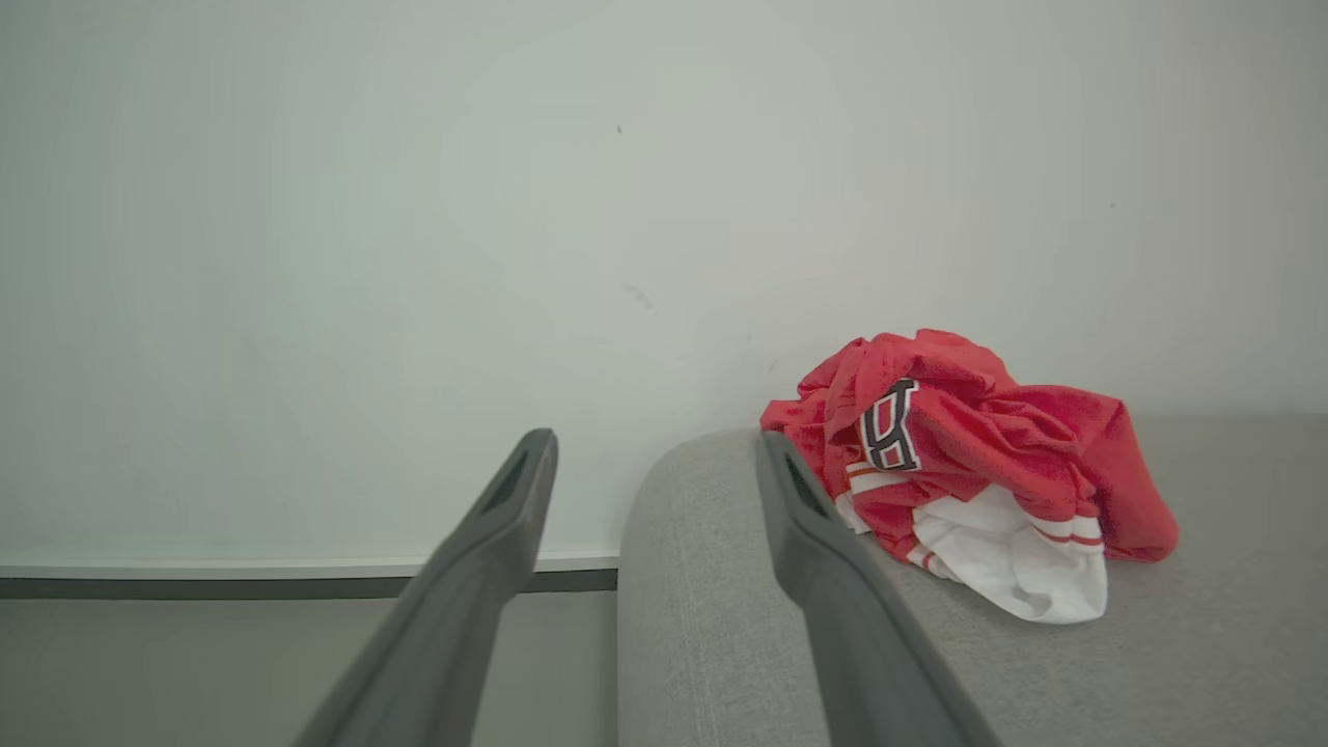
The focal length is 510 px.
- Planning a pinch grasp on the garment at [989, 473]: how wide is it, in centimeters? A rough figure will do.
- ~11 cm
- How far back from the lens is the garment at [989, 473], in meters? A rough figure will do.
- ~0.24 m
